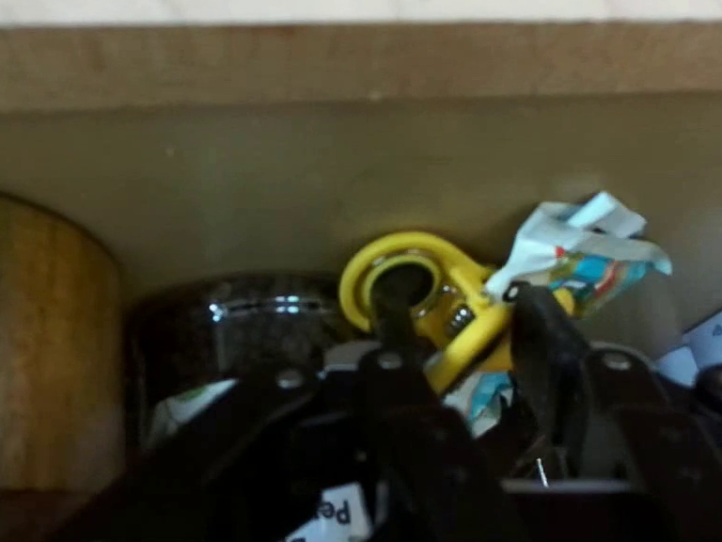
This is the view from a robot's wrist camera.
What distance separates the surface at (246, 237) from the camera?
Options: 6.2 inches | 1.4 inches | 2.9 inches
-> 6.2 inches
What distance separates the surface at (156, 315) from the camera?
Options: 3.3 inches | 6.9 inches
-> 6.9 inches
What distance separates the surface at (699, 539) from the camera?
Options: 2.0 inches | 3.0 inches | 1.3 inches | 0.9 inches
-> 3.0 inches
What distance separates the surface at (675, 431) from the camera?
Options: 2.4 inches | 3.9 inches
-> 3.9 inches
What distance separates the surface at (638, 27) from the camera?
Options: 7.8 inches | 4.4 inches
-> 4.4 inches
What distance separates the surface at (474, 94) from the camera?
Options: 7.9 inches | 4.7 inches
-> 4.7 inches
